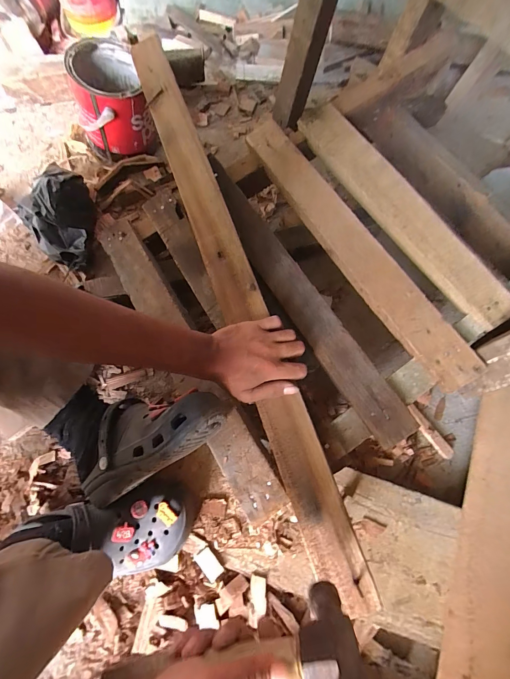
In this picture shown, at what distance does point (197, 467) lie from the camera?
484 mm

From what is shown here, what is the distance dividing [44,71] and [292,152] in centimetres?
69.9

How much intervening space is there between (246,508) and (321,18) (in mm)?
672

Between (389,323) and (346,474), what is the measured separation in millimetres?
248

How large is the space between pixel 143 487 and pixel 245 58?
1.089 metres

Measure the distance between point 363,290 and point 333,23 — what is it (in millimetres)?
809

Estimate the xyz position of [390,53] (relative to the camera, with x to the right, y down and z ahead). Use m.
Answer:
(0.234, -0.495, 0.526)

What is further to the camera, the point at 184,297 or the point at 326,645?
the point at 184,297

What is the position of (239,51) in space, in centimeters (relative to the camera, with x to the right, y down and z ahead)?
(-4.4, -80.1, 84.5)

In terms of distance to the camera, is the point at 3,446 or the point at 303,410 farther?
the point at 3,446

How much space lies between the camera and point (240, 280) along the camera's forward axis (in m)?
0.435

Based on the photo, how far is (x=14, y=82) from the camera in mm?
730

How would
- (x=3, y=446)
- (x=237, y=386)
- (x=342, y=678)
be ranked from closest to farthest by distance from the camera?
(x=342, y=678)
(x=237, y=386)
(x=3, y=446)

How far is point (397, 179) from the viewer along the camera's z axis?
18.24 inches

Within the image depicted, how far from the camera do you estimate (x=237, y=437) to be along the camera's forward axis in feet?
1.410

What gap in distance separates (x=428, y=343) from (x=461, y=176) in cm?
30.7

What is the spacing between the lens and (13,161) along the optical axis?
71.8 centimetres

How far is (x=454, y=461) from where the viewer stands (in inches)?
20.59

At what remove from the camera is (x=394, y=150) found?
57.6 cm

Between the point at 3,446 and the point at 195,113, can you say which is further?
the point at 195,113

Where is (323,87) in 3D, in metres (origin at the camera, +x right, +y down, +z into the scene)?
(0.186, -0.682, 0.823)

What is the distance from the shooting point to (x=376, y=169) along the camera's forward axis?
48.0 cm

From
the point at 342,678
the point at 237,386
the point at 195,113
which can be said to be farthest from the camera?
the point at 195,113
